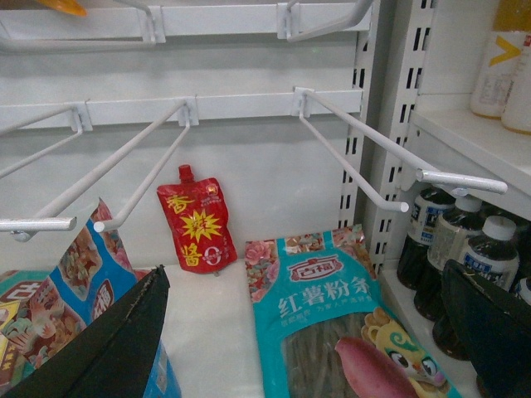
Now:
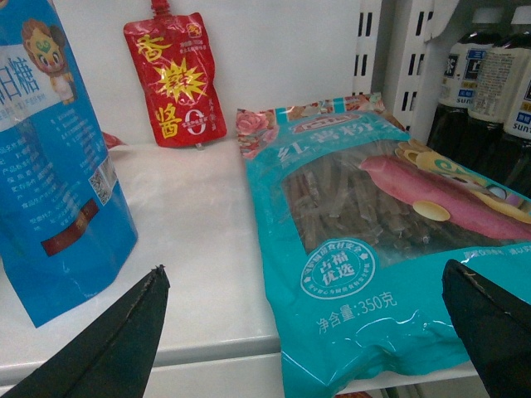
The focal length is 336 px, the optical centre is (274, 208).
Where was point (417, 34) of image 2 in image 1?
[390, 181]
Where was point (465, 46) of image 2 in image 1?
[426, 202]
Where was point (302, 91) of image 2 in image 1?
[298, 224]
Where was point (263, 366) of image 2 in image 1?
out of view
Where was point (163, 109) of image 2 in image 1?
[187, 247]
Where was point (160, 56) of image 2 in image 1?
[185, 208]
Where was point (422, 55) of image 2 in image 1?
[395, 195]
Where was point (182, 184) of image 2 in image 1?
[205, 325]
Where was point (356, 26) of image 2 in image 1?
[342, 178]
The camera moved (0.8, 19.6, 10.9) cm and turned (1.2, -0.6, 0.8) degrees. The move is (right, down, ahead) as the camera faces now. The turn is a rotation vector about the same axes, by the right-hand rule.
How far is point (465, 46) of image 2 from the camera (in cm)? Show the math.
Match in image 1: (426, 202)
Lens distortion: small
Corrected for the turn = (426, 202) rotated by (-1.2, 0.6, -0.8) degrees = (430, 207)
Parallax in y = 207 − 46 = 161 px
Pixels from centre = 207 − 208 = -1 px
Depth = (focal length × move down − pixels from centre × move ahead) / parallax = (336 × 19.6 − (-1) × 10.9) / 161 = (6585.6 − (-10.9)) / 161 = 6596.5 / 161 = 41.0 cm
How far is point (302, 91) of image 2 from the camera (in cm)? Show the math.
Match in image 1: (298, 224)
Lens distortion: small
Corrected for the turn = (298, 224) rotated by (-1.2, 0.6, -0.8) degrees = (302, 231)
Parallax in y = 231 − 91 = 140 px
Pixels from centre = 231 − 208 = 23 px
Depth = (focal length × move down − pixels from centre × move ahead) / parallax = (336 × 19.6 − 23 × 10.9) / 140 = (6585.6 − 250.7) / 140 = 6334.9 / 140 = 45.2 cm
